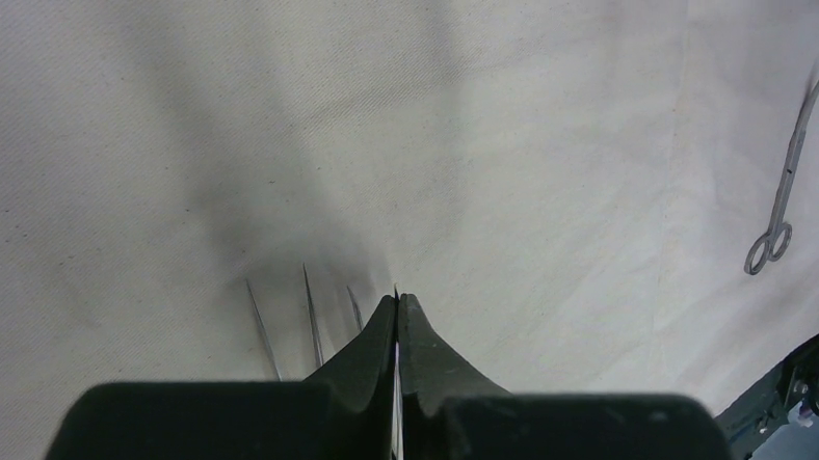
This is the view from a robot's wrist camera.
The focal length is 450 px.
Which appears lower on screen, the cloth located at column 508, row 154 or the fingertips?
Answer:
the fingertips
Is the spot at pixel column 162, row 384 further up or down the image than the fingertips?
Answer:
down
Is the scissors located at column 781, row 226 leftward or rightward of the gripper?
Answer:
right
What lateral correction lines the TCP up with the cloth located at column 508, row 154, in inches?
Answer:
right 1.6 in
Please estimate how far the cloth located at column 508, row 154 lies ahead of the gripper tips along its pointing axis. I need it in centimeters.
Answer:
5.3 cm
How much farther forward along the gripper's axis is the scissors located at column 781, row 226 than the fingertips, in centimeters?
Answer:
12.7 cm
